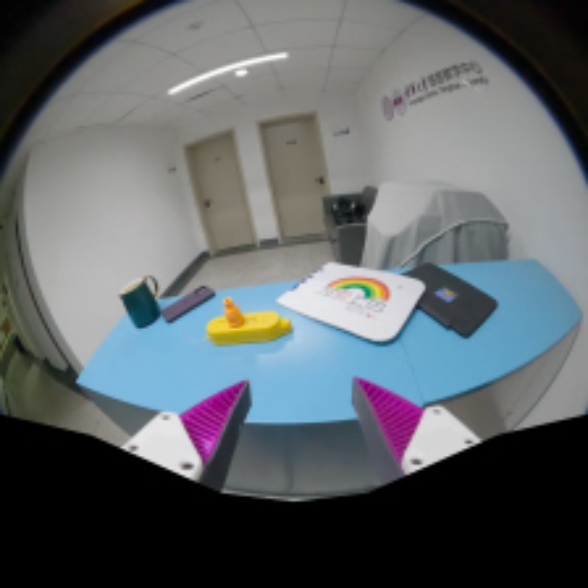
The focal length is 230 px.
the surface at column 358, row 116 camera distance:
2.608 m
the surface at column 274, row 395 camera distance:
0.325 m
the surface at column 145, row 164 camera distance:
2.146 m
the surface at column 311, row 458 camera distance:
0.333 m
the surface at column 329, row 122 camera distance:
2.710 m
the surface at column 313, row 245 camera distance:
3.349 m
